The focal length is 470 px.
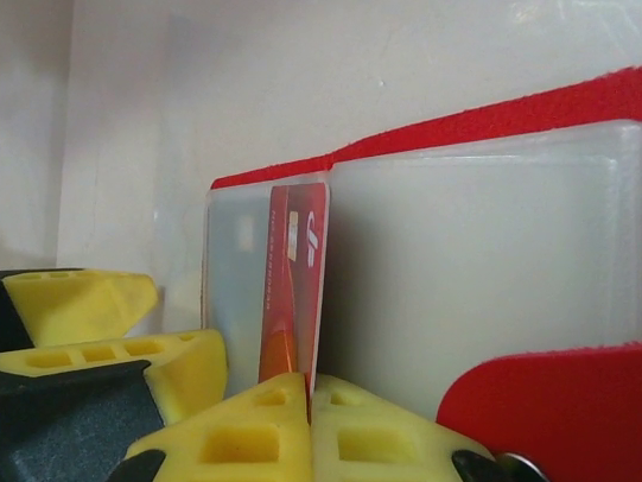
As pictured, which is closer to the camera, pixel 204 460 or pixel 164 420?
pixel 204 460

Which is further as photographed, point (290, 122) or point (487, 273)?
point (290, 122)

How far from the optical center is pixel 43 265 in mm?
572

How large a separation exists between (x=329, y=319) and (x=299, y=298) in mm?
13

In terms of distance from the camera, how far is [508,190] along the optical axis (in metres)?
0.077

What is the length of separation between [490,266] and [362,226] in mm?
33

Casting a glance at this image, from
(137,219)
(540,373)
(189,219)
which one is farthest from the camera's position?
(137,219)

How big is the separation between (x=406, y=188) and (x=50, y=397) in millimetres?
88

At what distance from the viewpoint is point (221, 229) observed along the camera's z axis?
0.158 metres

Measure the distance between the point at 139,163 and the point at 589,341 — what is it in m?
0.259

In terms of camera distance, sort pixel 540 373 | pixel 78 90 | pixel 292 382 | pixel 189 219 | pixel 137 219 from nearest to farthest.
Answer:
pixel 540 373 → pixel 292 382 → pixel 189 219 → pixel 137 219 → pixel 78 90

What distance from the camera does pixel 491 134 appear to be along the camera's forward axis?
82 millimetres

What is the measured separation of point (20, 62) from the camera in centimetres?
54.8

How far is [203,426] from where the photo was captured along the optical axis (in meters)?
0.071

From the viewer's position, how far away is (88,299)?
204mm

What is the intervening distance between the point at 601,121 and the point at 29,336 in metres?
0.214

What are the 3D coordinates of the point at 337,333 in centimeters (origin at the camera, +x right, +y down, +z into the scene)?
(0.4, 2.1, 10.9)

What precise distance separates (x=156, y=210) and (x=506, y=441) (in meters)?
0.211

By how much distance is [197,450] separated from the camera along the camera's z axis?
0.213ft

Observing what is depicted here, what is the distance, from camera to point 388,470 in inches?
2.42

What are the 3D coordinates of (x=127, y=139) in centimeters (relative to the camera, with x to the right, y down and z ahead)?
(-12.7, -6.6, 29.9)

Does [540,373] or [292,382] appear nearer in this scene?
[540,373]

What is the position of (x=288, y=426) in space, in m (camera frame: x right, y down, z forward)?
(-0.005, 0.028, 0.071)
